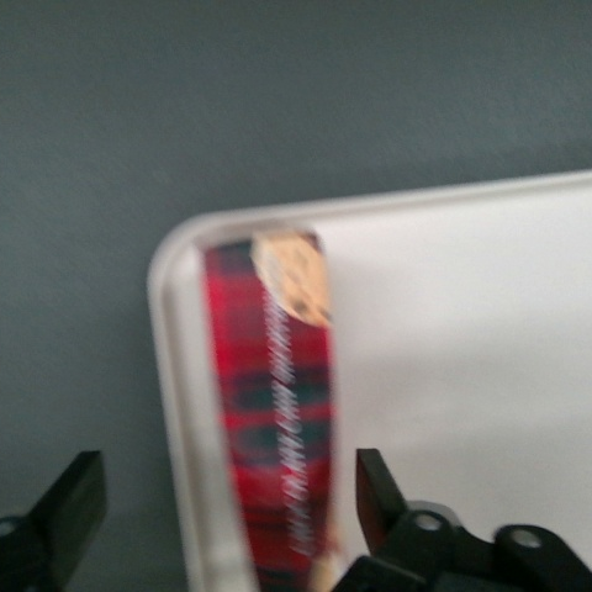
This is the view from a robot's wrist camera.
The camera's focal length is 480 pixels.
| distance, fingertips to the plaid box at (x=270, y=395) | 0.032 m. |
